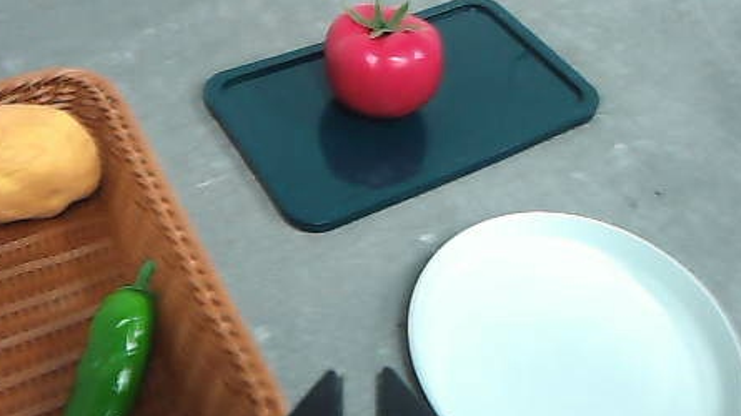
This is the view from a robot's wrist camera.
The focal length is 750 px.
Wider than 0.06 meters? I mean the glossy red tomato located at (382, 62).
yes
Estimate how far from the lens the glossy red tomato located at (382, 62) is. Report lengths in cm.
50 centimeters.
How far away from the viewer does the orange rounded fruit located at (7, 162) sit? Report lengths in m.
It's roughly 0.41 meters from the lens.
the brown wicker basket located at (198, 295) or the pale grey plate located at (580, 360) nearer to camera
Going with the brown wicker basket.
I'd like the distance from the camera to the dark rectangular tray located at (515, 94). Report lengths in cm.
Roughly 58 centimeters.
